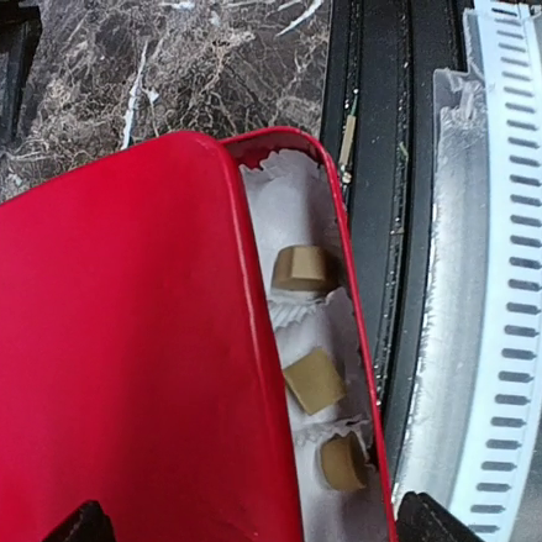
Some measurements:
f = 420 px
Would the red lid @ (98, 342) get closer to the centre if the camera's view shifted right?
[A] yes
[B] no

[B] no

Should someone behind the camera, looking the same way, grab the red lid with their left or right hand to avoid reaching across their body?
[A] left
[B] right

[A] left

